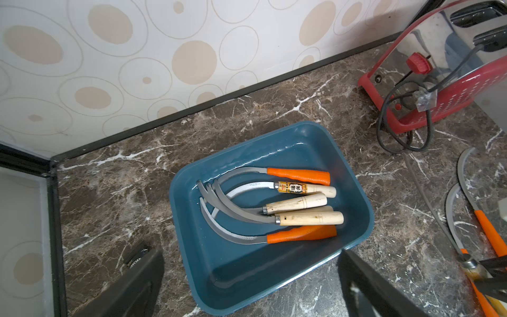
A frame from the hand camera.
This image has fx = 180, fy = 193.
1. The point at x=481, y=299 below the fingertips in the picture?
yes
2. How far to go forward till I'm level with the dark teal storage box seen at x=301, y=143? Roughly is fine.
35 centimeters
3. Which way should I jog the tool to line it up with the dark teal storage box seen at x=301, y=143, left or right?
right
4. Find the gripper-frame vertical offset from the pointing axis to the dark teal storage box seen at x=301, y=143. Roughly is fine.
down: 8 centimeters
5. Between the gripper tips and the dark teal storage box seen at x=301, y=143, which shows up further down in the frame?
the gripper tips
